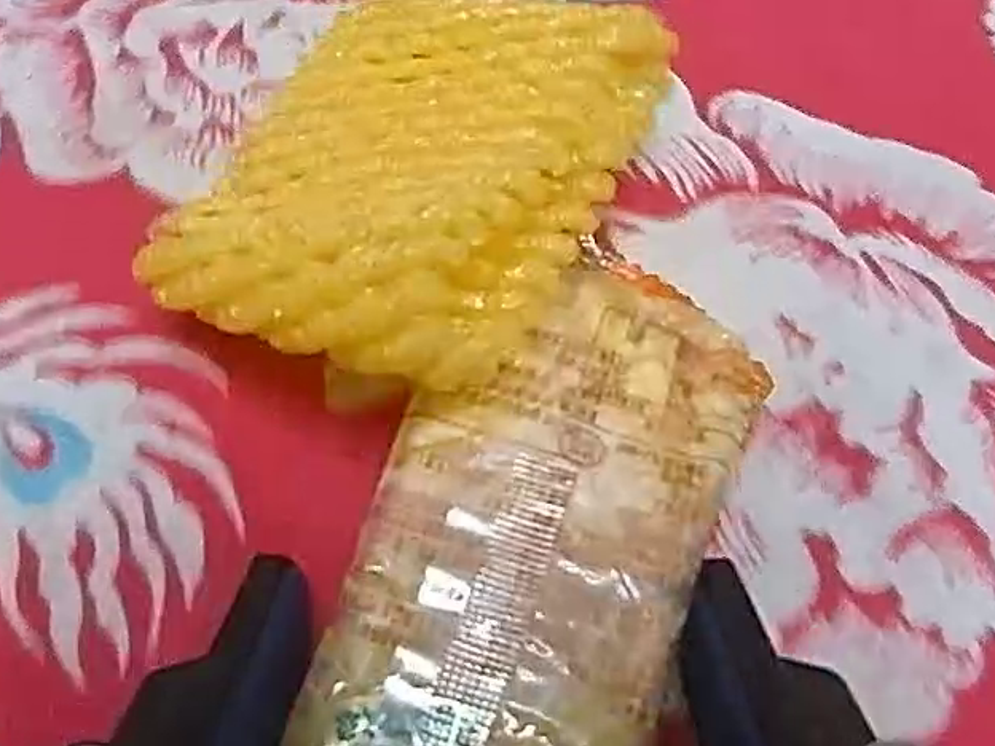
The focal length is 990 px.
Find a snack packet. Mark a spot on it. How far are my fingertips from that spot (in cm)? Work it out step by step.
Where the fingertips would meet: pixel (503, 586), depth ≈ 13.1 cm
Snack packet: pixel (475, 719), depth ≈ 9.8 cm
Ahead = object depth - fingertip depth = 9.8 - 13.1 = -3.3 cm
Right of the fingertips ≈ -0.3 cm
Down from the fingertips ≈ 0.6 cm
Total distance = sqrt(ahead^2 + right^2 + down^2) = sqrt((-3.3)^2 + (-0.3)^2 + 0.6^2) = 3.4 cm
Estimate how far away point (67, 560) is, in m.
0.126
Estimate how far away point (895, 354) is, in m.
0.158
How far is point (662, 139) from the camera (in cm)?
17.8
